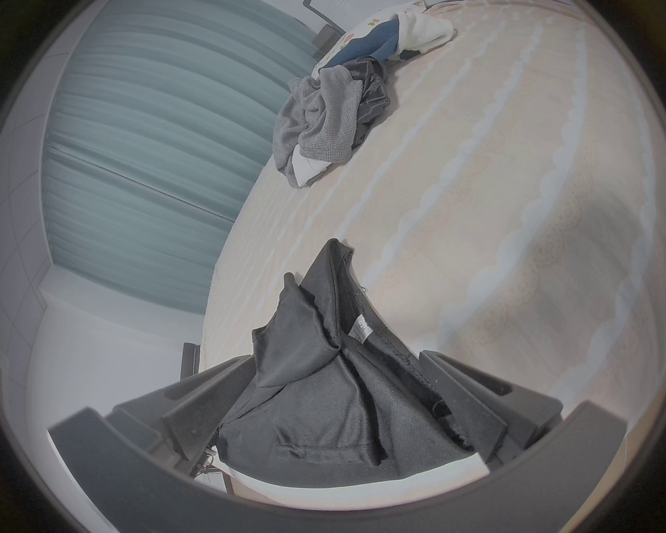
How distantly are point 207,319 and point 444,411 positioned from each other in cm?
123.0

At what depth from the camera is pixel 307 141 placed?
0.24 meters

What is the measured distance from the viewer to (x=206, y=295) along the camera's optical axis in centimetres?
201.2

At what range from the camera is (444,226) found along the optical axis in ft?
0.39

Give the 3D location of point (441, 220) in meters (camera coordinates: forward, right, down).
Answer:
(0.121, 0.082, -0.035)

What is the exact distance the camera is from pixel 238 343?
1.250 ft

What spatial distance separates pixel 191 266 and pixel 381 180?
2197 millimetres

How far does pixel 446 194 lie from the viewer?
122 millimetres

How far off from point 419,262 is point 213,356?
787 millimetres

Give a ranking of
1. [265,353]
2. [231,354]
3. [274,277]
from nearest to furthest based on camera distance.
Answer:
[265,353], [274,277], [231,354]

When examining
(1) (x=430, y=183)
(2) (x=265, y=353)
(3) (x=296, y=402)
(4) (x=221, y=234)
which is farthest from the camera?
(4) (x=221, y=234)

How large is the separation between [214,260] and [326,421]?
81.81 inches

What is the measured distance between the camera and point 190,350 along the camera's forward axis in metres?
1.81

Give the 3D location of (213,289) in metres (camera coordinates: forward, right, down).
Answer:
(1.066, -0.802, 0.150)

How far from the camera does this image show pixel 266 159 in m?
1.29

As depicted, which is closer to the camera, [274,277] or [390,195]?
[390,195]

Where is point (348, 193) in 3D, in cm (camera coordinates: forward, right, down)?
(22.3, 2.0, -9.5)

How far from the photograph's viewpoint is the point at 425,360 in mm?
80

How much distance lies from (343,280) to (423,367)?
10.6cm

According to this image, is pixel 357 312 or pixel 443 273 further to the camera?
pixel 357 312

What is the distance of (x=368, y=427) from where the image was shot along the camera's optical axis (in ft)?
0.32

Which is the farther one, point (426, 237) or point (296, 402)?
point (296, 402)

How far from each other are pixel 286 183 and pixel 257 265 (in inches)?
9.52
